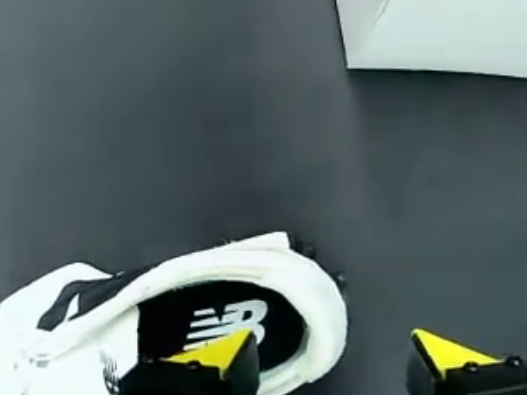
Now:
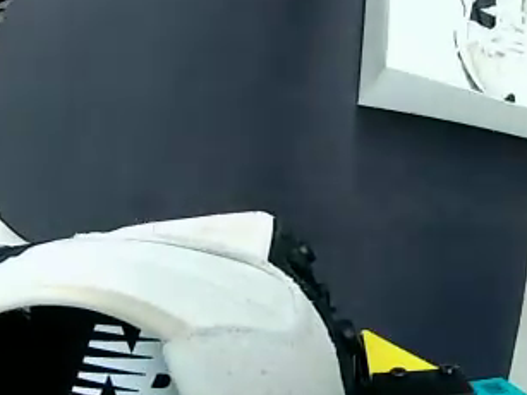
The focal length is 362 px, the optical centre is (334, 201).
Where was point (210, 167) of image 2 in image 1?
[114, 230]
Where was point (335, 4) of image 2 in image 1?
out of view
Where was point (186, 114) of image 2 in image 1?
[64, 146]
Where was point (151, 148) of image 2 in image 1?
[24, 217]
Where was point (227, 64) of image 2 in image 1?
[119, 50]
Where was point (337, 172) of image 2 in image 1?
[340, 190]
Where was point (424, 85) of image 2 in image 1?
out of view
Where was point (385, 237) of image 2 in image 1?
[444, 282]
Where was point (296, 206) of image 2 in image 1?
hidden
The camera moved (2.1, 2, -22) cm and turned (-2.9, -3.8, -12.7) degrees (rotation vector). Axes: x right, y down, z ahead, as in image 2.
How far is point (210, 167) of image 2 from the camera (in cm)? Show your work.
Match in image 1: (114, 230)
Lens distortion: too large to triangulate
Depth ≈ 45.4 cm
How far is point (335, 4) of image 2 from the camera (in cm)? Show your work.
Match in image 1: out of view, so can't triangulate
Depth ≈ 49.1 cm
